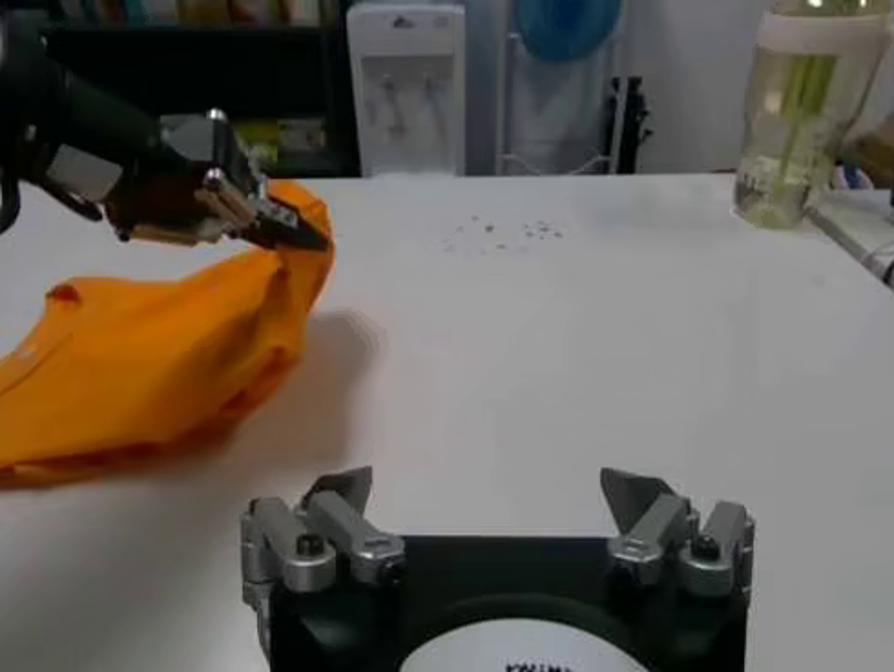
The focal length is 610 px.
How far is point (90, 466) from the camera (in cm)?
35.2
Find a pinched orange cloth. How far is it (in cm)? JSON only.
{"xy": [146, 362], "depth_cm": 41.7}
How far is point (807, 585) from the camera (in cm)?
28.1
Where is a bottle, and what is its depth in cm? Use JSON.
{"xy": [823, 39], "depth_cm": 50.2}
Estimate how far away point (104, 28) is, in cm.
165.7
